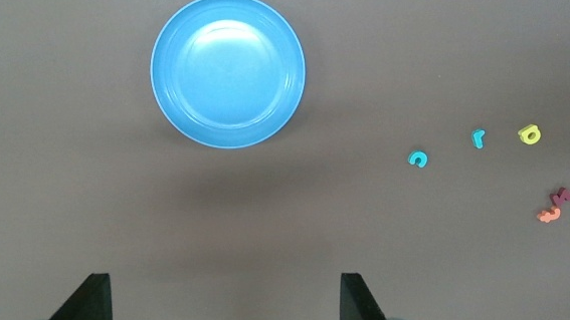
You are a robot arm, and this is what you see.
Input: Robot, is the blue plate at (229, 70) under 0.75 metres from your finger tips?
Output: yes
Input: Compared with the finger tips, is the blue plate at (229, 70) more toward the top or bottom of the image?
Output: top
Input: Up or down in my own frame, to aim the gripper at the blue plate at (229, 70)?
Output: up
